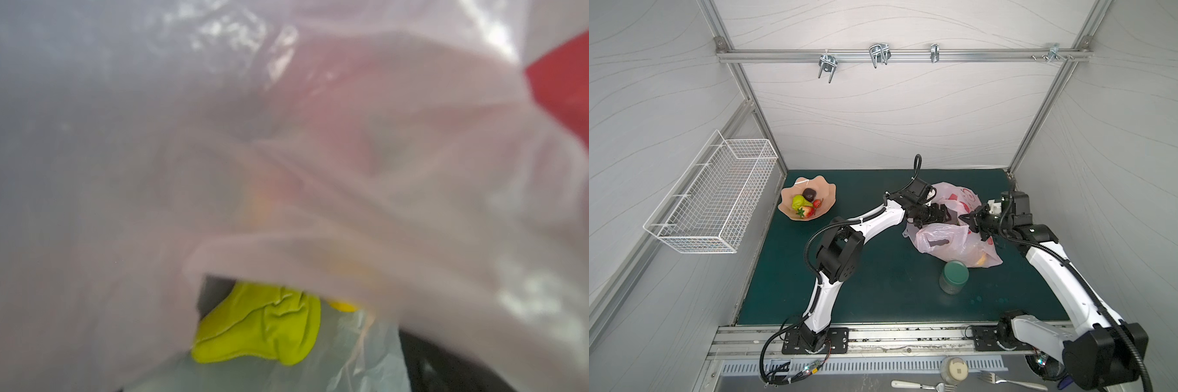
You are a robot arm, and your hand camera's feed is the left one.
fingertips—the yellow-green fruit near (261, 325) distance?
9.9 cm
